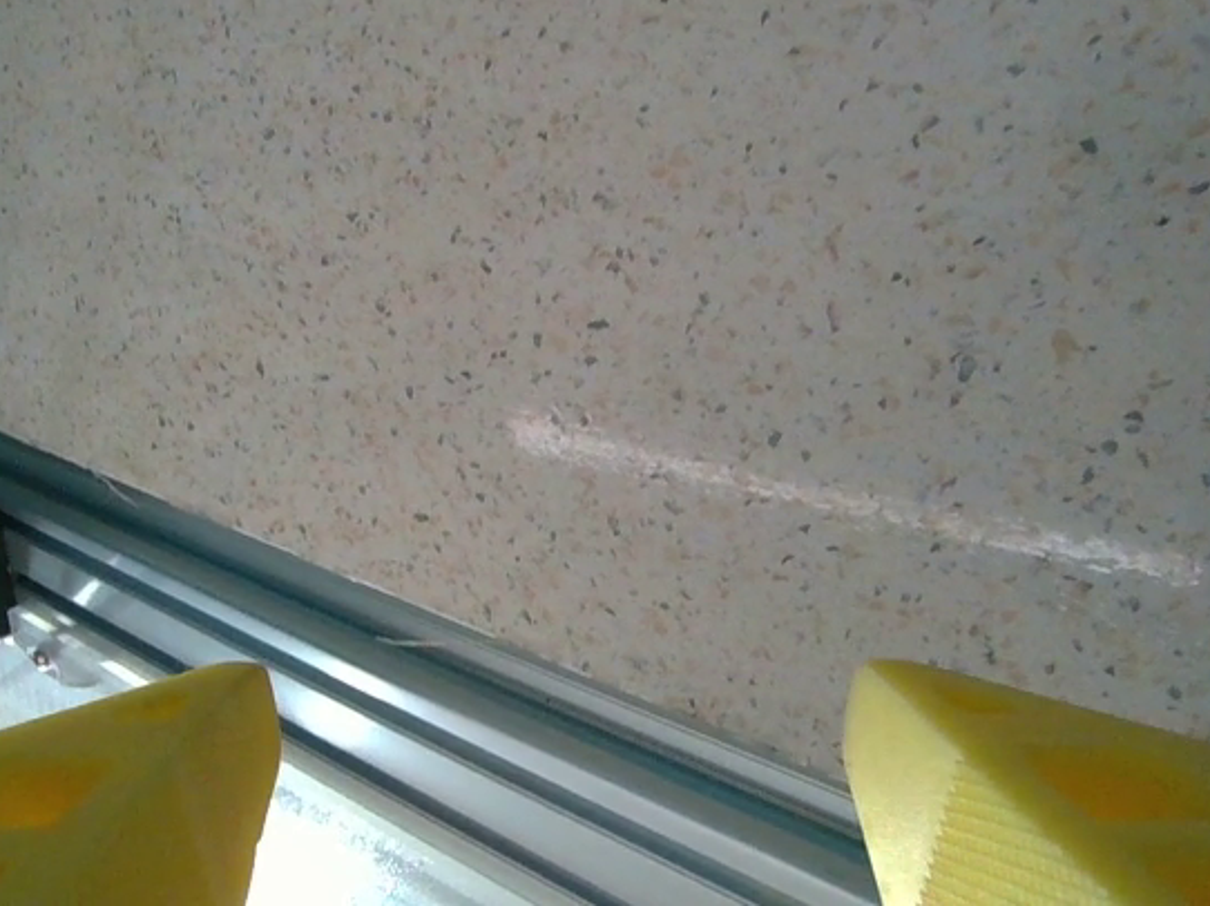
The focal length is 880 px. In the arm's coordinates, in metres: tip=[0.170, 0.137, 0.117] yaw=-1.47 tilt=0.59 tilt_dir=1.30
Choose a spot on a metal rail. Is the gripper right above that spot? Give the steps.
Metal rail: pixel (619, 804)
Where the gripper would land: (831, 430)
Offset right in the image ≈ -0.051 m
Offset up in the image ≈ -0.118 m
Image right, in the arm's axes = (cos(yaw), sin(yaw)) = (cos(-1.47), sin(-1.47)) = (0.101, -0.995)
Image up, in the arm's axes = (-sin(yaw), cos(yaw)) = (0.995, 0.101)
Move = offset right × image right + offset up × image up = -0.051 × (0.101, -0.995) + (-0.118) × (0.995, 0.101) = (-0.123, 0.039) m
New position = tip + move = (0.170, 0.137) + (-0.123, 0.039) = (0.047, 0.176) m
Length of the move = √((-0.123)² + 0.039²) = 0.129 m
Lined up (within 0.02 m)? 0.129 ≥ 0.02, so no
